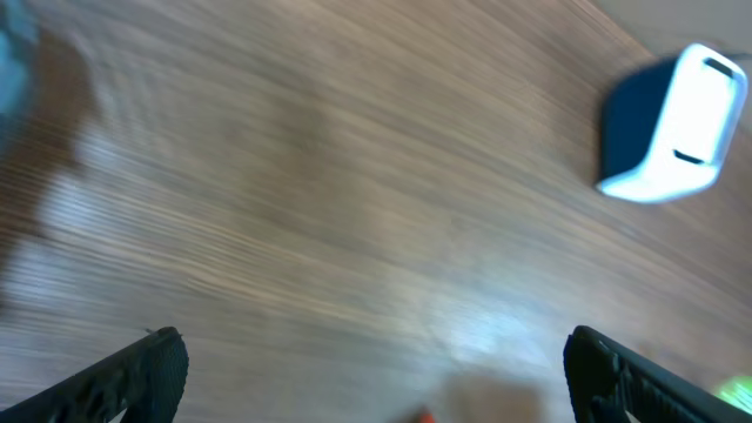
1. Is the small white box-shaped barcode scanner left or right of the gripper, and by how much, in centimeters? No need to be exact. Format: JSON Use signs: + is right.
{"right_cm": 25}
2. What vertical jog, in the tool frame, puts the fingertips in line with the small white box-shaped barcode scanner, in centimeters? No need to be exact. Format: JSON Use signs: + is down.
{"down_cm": -1}
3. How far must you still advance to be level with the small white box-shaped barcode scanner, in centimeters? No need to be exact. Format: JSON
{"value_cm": 25}
